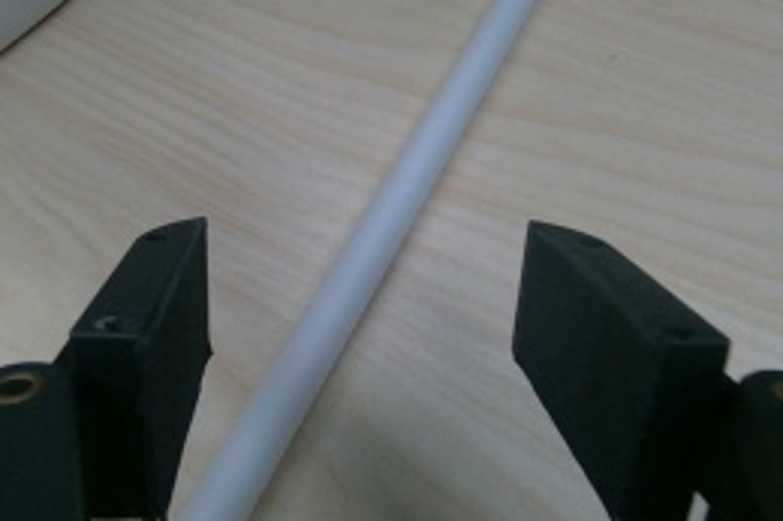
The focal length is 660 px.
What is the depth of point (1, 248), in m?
0.17
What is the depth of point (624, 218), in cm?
16.4
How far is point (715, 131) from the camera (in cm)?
17.8
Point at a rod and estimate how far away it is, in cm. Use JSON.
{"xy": [447, 115], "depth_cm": 17.7}
